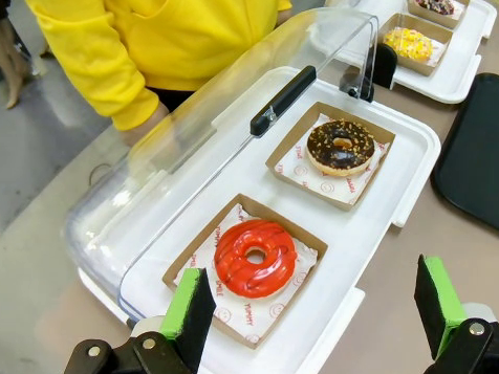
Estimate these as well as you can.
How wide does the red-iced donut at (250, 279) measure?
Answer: Probably around 8.8 centimetres.
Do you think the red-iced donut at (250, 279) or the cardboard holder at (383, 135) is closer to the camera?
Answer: The red-iced donut is closer.
